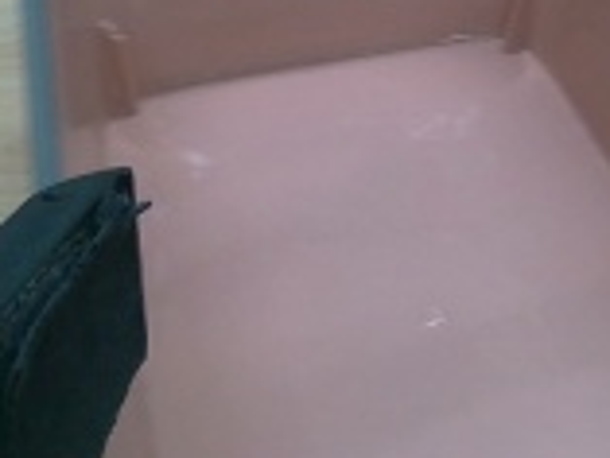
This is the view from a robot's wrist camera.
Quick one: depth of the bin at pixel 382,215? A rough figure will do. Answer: The camera is separated from the bin at pixel 382,215 by 28 cm.
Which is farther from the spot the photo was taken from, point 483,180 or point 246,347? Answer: Between point 483,180 and point 246,347, the more distant from the lens is point 483,180.
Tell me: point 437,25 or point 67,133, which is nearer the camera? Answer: The nearer to the camera, of point 437,25 and point 67,133, is point 67,133.
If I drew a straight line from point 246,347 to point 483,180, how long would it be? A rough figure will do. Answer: The straight-line distance between point 246,347 and point 483,180 is 10 cm.
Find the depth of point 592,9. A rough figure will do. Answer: From where the picture was taken, point 592,9 is about 29 cm away.
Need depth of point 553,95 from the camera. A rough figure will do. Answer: Point 553,95 is at a depth of 32 cm.
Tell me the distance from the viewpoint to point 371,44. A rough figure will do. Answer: The picture puts point 371,44 at a depth of 33 cm.
